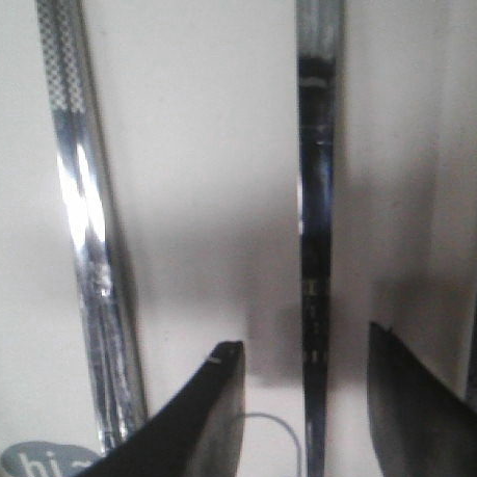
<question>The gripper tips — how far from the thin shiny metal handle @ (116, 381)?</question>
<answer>5.7 cm</answer>
